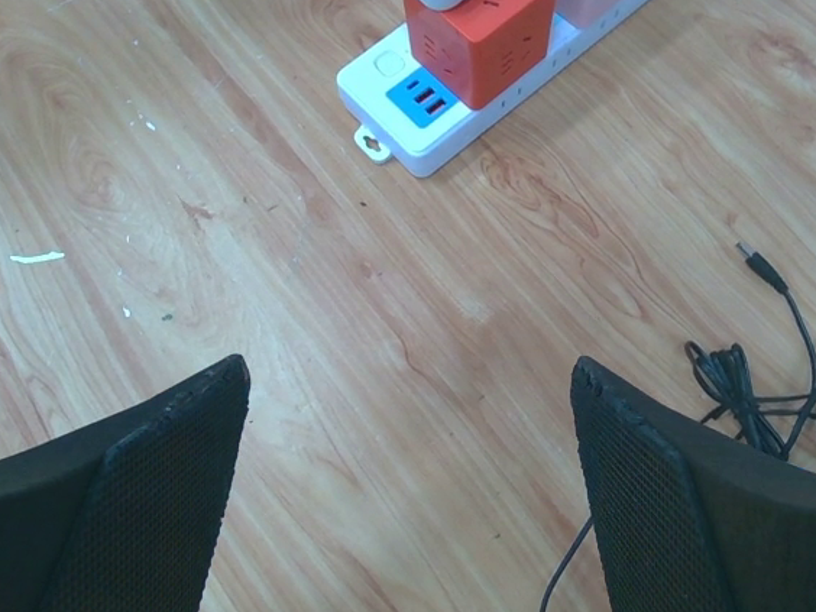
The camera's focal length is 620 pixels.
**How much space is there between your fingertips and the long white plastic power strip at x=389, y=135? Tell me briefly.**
9.2 inches away.

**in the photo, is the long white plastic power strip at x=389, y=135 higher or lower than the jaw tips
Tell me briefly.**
In the photo, the long white plastic power strip at x=389, y=135 appears higher than the jaw tips.

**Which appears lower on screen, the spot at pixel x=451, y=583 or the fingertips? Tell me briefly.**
The spot at pixel x=451, y=583 is lower in the camera image.

